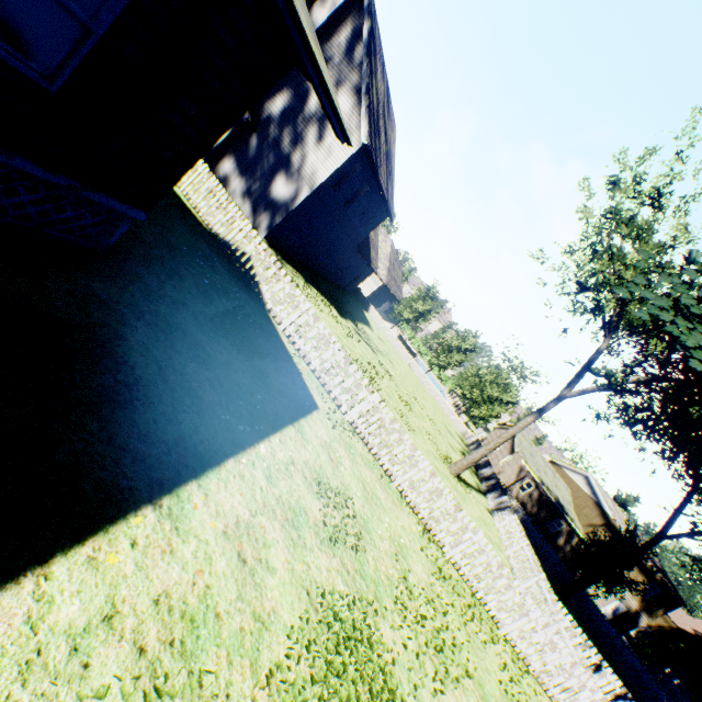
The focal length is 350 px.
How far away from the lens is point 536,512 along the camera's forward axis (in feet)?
127

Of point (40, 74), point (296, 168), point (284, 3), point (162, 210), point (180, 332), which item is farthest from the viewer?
point (296, 168)

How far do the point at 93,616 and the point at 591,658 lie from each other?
696 inches

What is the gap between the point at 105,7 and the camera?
3.60 m

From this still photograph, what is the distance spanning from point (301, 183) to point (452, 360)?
2583 centimetres

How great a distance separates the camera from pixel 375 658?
17.3 feet

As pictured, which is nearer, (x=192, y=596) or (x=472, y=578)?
(x=192, y=596)

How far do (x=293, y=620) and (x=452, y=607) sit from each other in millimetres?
5811

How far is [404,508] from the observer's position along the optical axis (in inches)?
399

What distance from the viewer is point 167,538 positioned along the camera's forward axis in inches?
151

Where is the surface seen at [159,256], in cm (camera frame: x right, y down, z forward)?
(-430, -213, 788)

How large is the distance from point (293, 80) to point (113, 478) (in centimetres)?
2063

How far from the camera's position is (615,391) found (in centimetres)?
1669

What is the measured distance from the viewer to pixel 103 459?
383 cm

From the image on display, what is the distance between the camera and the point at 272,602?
441 centimetres

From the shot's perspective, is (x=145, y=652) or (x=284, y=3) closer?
(x=145, y=652)

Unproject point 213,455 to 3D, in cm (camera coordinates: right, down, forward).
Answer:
(-205, 156, 522)

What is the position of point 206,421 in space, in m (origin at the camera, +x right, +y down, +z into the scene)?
(-2.30, 1.13, 5.59)

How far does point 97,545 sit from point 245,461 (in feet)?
8.06

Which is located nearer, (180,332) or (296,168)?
(180,332)

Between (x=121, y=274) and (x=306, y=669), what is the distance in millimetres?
6605

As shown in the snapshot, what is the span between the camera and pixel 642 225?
1705 cm

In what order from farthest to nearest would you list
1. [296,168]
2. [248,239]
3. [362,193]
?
1. [362,193]
2. [296,168]
3. [248,239]
